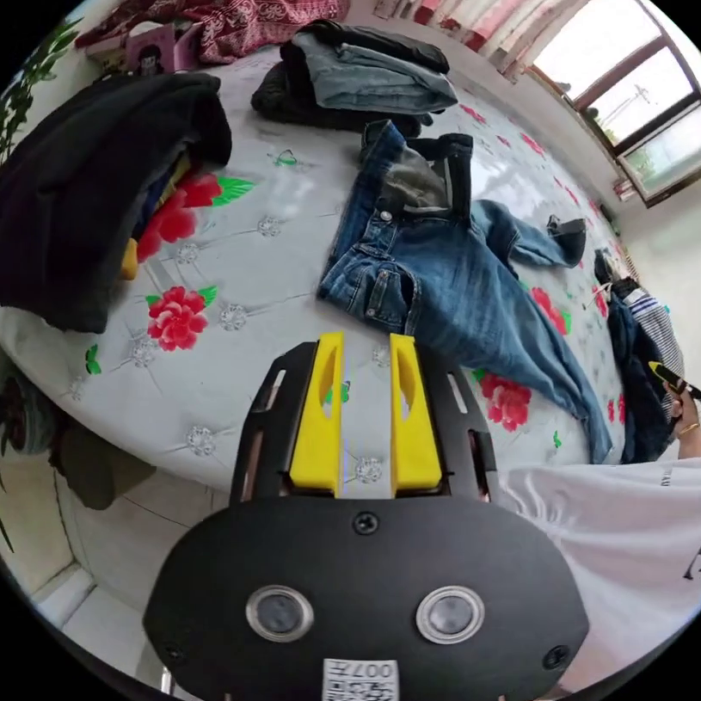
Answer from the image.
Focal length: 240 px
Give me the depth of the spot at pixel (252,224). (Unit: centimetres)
36.7 centimetres.
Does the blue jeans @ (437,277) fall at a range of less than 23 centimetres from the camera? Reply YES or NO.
NO.
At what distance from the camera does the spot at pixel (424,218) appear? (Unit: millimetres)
409 millimetres.
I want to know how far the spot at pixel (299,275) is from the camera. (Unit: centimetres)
37.5 centimetres.
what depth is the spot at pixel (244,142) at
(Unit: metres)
0.393 metres.
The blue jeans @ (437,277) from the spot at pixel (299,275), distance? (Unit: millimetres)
231 millimetres.
